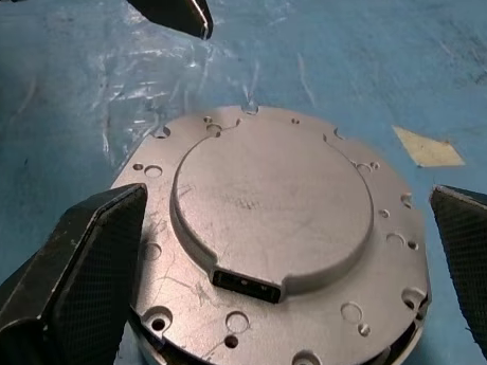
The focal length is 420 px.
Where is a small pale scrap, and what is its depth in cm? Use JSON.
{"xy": [429, 152], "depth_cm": 20.0}
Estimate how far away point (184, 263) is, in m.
0.10
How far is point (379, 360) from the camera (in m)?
0.10
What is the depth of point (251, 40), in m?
0.26
